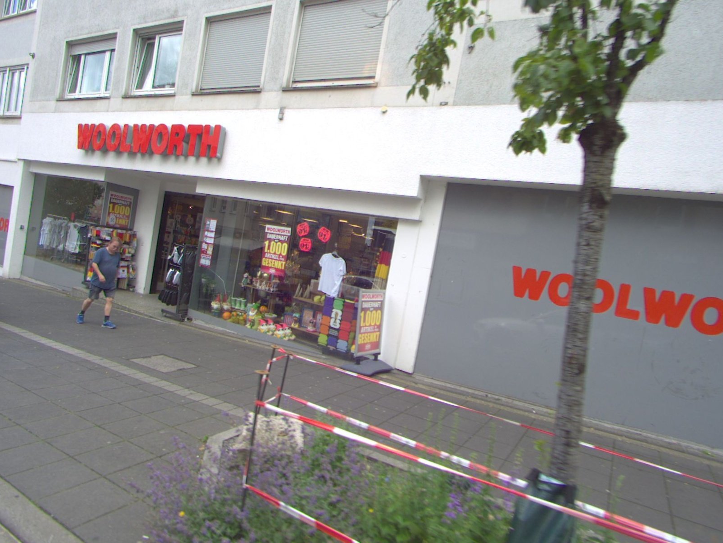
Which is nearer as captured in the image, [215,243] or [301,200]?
[301,200]

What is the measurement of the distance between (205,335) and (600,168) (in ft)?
23.6

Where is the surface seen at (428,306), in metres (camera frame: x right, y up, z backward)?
(0.98, -0.49, -6.55)

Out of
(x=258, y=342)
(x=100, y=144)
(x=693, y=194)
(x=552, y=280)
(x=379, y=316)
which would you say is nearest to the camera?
(x=693, y=194)

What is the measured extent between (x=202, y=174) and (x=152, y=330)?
2.99 meters

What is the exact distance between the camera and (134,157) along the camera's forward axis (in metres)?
9.77

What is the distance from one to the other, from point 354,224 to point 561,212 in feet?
34.6

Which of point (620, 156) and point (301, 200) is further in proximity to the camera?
point (301, 200)

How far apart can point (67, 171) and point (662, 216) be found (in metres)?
12.9

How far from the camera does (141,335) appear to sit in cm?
722

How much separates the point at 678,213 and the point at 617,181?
389 centimetres

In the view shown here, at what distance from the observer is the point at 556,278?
224 inches

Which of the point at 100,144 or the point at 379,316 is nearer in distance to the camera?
the point at 379,316

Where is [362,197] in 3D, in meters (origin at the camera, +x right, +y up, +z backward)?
(0.01, 1.12, -7.07)

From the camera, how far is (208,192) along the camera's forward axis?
8.83m

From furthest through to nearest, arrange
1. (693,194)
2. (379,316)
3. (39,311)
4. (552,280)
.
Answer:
(39,311), (379,316), (552,280), (693,194)

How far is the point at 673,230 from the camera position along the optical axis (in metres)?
5.11

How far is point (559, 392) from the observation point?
5.58 m

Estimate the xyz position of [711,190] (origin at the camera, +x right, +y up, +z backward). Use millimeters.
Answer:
(3629, 805, -4704)

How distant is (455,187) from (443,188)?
0.56ft

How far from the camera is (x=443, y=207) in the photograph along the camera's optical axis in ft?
21.3

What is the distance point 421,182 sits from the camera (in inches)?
252

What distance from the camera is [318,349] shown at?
757cm
